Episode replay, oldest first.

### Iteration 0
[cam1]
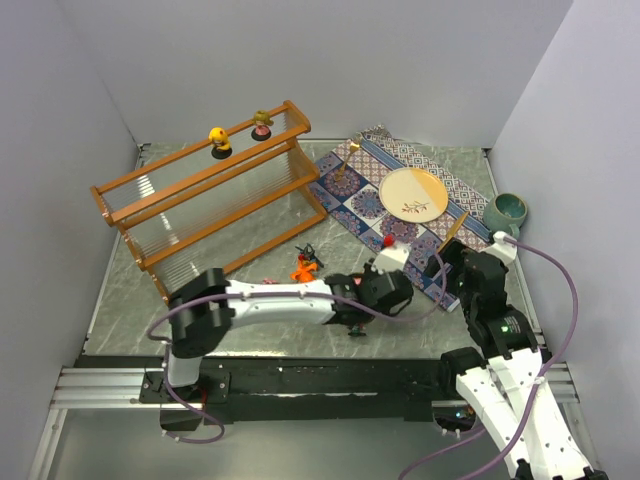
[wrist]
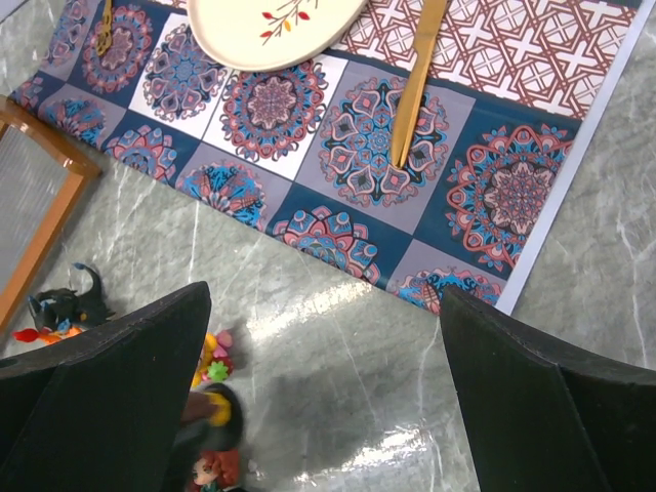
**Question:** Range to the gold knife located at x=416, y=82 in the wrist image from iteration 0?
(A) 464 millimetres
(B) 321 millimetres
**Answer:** (B) 321 millimetres

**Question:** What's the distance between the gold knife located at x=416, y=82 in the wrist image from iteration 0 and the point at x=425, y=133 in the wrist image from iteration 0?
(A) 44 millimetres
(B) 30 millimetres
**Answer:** (A) 44 millimetres


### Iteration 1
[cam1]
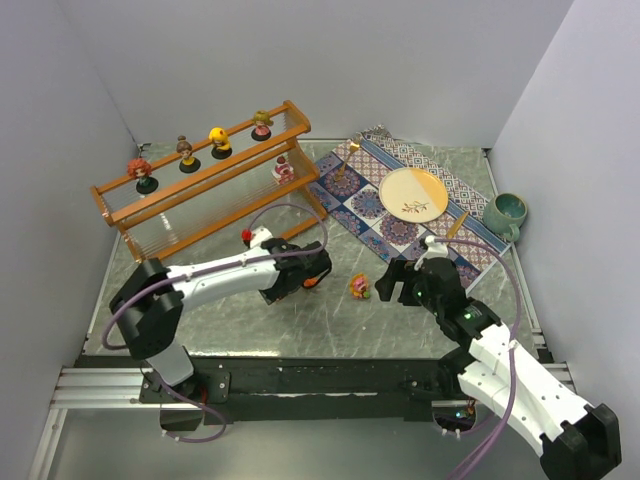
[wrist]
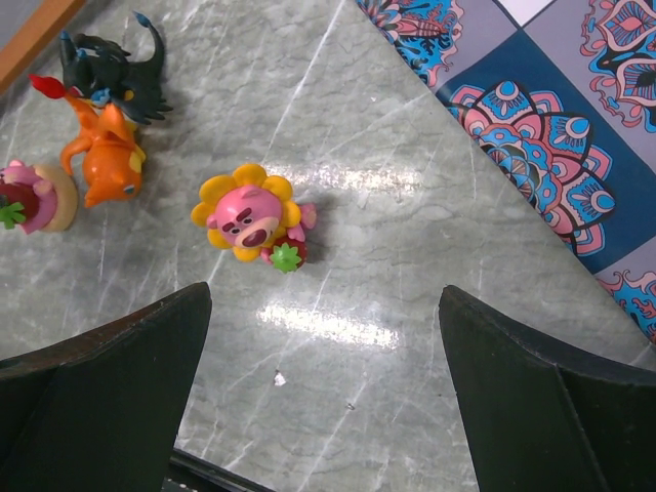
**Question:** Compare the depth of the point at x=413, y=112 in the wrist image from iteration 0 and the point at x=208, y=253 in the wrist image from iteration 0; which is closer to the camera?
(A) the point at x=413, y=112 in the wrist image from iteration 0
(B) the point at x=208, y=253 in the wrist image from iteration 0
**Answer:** (A) the point at x=413, y=112 in the wrist image from iteration 0

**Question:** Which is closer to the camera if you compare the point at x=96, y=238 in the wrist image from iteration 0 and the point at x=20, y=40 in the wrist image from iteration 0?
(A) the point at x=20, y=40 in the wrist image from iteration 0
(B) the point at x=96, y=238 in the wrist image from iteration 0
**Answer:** (B) the point at x=96, y=238 in the wrist image from iteration 0

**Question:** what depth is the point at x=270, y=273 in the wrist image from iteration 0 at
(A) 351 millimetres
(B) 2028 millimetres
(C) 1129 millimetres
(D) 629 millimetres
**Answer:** (A) 351 millimetres

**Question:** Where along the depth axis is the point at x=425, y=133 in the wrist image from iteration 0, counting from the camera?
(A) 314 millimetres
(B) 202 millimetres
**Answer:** (A) 314 millimetres

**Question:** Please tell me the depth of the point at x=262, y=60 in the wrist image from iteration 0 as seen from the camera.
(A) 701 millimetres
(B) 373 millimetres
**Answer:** (B) 373 millimetres

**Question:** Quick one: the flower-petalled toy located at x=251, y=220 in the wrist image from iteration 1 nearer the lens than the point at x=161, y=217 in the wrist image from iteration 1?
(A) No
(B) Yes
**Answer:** (B) Yes

